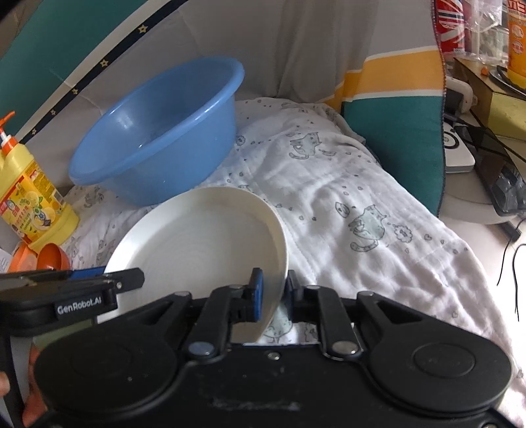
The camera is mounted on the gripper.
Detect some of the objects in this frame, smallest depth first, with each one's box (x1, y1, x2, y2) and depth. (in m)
- blue plastic basin: [69, 57, 244, 206]; 0.193 m
- white electronic device: [443, 122, 475, 173]; 0.236 m
- white electronic device: [446, 76, 474, 113]; 0.273 m

